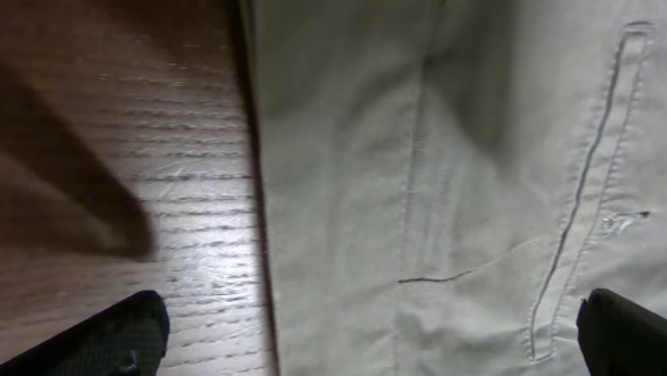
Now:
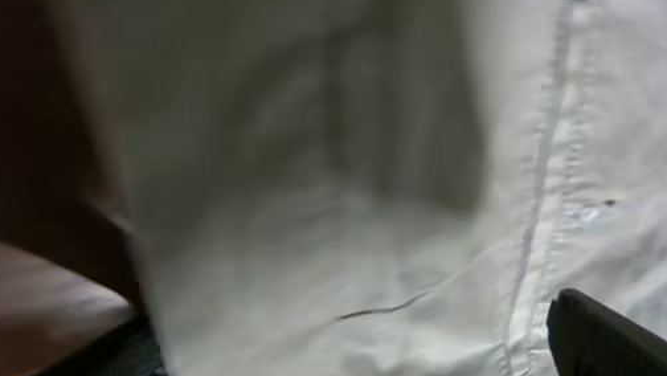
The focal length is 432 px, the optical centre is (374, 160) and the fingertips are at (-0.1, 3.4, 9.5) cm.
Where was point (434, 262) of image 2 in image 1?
[481, 247]
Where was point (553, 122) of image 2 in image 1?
[598, 138]
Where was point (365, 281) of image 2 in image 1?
[424, 254]
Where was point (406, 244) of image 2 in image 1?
[460, 229]
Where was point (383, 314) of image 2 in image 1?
[434, 283]
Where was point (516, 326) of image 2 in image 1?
[543, 313]
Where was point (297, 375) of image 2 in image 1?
[361, 323]
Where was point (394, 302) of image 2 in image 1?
[444, 275]
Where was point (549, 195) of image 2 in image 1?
[587, 201]
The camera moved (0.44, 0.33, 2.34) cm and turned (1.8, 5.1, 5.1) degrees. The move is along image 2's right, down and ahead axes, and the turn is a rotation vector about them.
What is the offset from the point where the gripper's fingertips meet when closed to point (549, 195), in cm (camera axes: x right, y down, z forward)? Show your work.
In image 1: (587, 201)
Lens distortion: small
With the camera's turn undone = (587, 201) rotated by (-1.8, -5.1, -5.1) degrees = (545, 196)
Parallax in x = 545 - 549 = -4 px, too small to triangulate
Depth ~ 13.9 cm
Right of the camera = (x - centre x) * depth / focal length = (549 - 374) * 13.9 / 432 = 5.6 cm
Down from the camera = (y - centre y) * depth / focal length = (195 - 160) * 13.9 / 432 = 1.1 cm
Offset = (right, down, depth) - fingertips = (5.6, 1.1, 13.9) - (-0.1, 3.4, 9.5) = (5.7, -2.3, 4.4) cm
Between the fingers? no
